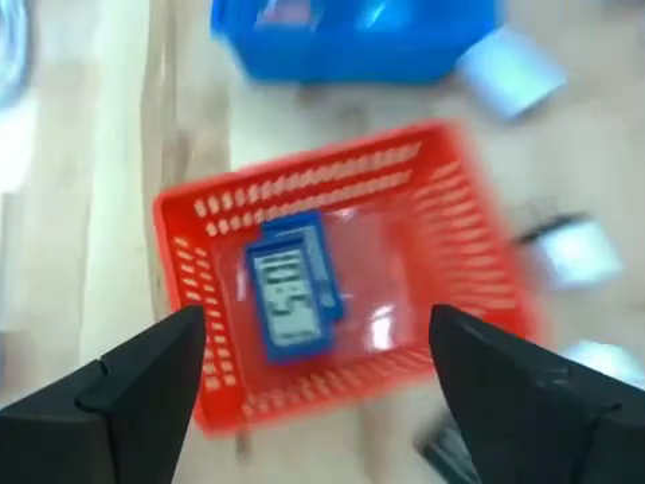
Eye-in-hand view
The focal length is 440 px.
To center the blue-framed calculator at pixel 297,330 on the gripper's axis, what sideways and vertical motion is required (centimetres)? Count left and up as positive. (0.3, -5.5)
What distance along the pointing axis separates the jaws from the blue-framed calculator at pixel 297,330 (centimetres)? 8.8
